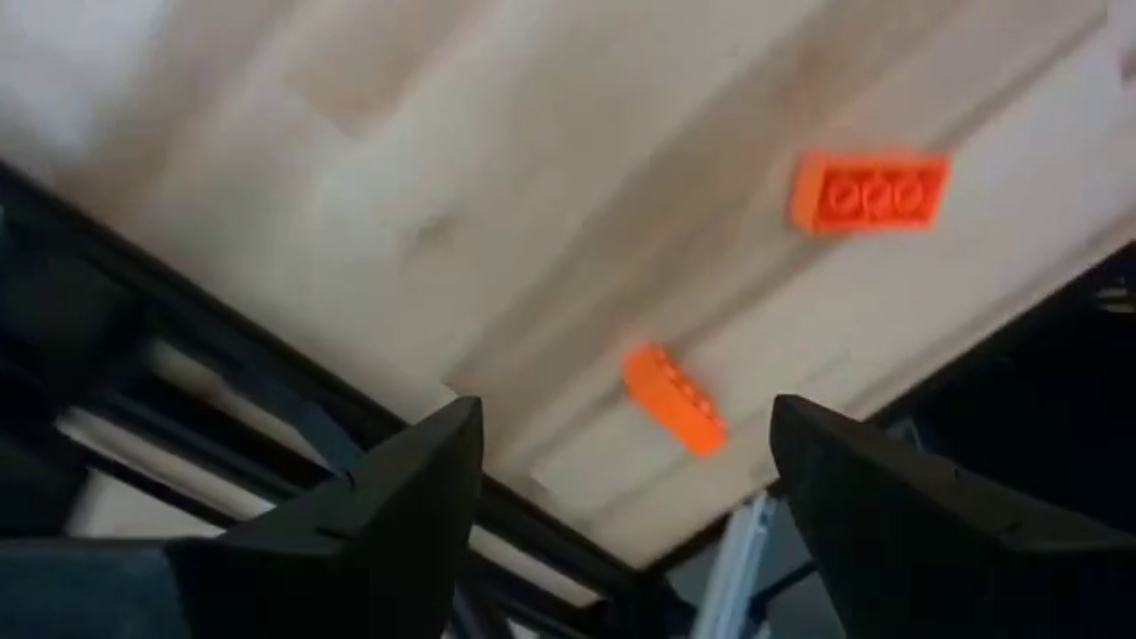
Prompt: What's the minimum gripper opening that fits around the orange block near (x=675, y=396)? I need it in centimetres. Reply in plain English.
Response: The real-world width of the orange block near (x=675, y=396) is close to 3.0 cm.

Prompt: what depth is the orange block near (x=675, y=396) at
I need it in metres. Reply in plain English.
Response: From the lens, the orange block near (x=675, y=396) is about 0.299 m away.

